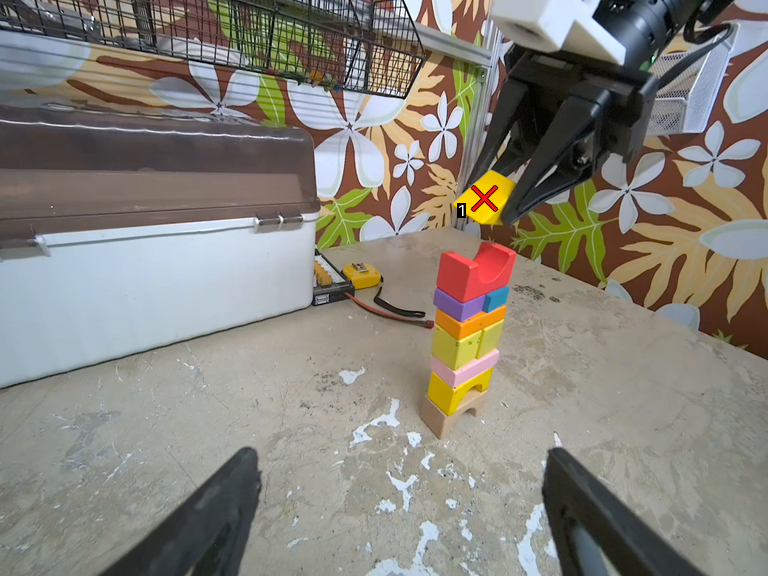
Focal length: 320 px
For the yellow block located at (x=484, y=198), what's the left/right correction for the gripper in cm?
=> Right 6.1 cm.
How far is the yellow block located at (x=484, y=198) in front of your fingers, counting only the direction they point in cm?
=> 16.9 cm.
